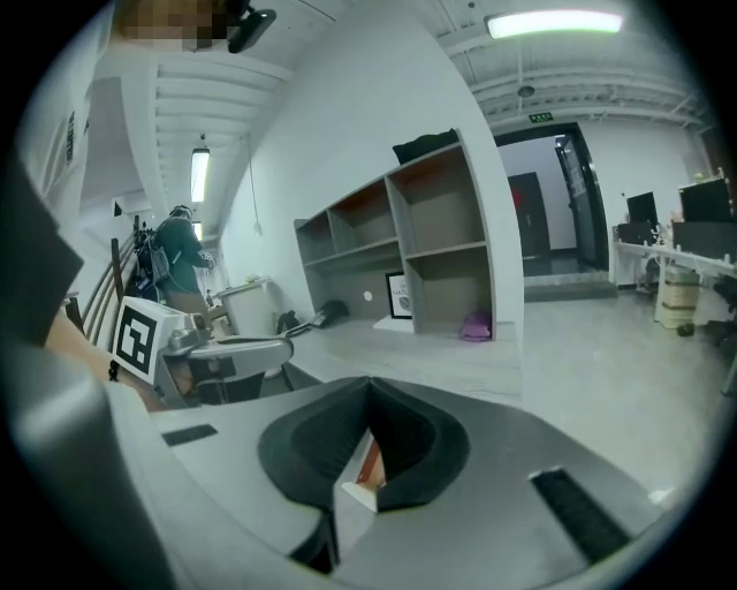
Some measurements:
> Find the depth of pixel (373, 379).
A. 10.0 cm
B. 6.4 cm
A
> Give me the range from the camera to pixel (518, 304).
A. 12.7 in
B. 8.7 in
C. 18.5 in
C
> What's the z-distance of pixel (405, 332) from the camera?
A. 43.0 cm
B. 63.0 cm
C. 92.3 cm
B
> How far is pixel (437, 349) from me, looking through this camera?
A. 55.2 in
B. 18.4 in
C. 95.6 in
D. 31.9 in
B
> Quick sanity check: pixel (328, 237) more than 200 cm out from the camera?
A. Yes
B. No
B
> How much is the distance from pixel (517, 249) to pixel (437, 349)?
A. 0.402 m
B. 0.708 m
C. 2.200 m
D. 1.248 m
A
